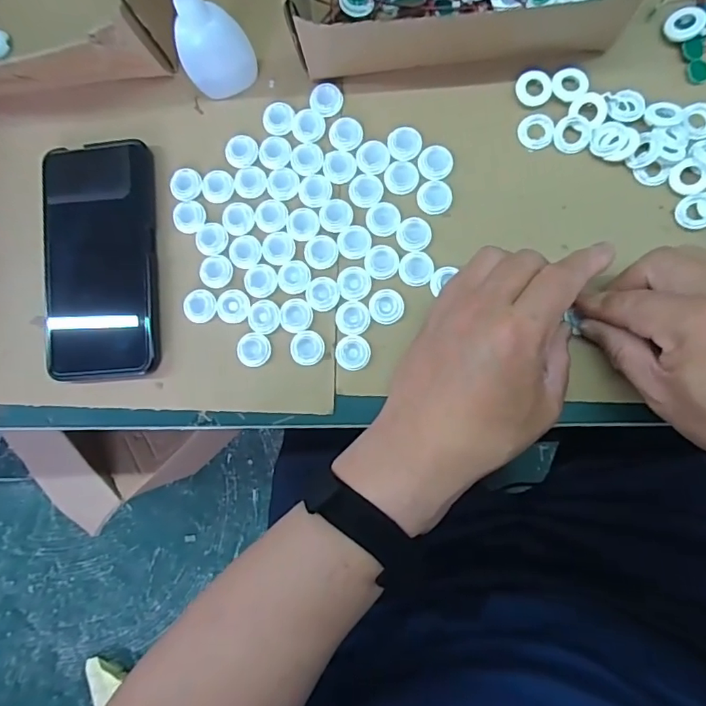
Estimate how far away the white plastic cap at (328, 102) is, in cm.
35.6
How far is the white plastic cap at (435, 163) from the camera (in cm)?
34.5
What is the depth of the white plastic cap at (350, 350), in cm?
34.3
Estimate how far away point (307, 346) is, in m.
0.343
